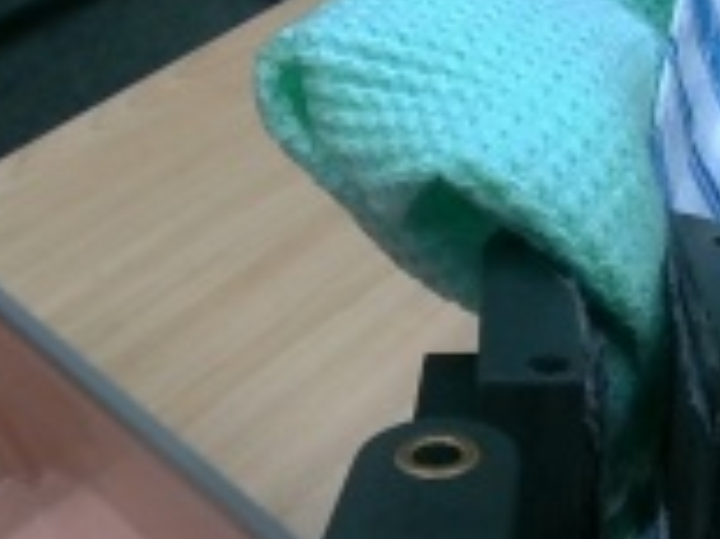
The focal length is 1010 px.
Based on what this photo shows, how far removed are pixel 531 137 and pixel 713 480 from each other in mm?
36

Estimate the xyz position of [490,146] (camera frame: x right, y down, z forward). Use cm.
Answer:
(1.2, -1.1, 9.2)

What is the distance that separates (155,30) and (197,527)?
1664 mm

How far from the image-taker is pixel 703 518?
7.7cm

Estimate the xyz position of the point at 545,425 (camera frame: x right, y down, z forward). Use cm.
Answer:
(1.5, 1.2, 7.7)

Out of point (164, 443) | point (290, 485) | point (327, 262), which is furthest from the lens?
point (327, 262)

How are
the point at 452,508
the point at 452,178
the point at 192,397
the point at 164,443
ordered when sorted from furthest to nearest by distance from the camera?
the point at 192,397 > the point at 164,443 > the point at 452,178 > the point at 452,508

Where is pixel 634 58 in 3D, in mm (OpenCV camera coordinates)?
(30, -23, 108)

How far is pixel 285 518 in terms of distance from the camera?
1.081 feet

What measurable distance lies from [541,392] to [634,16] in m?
0.064

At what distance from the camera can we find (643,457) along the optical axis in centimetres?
9.5

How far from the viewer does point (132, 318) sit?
407 mm

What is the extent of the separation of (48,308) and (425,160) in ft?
1.146

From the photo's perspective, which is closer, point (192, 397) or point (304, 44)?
point (304, 44)

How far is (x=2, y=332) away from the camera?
0.988ft

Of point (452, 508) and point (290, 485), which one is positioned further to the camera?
point (290, 485)

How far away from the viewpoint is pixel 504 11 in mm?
101

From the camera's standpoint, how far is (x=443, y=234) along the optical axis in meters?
0.102

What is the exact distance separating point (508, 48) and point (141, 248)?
352 millimetres

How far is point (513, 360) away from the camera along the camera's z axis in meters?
0.079

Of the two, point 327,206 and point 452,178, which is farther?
point 327,206

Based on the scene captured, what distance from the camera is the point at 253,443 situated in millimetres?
353
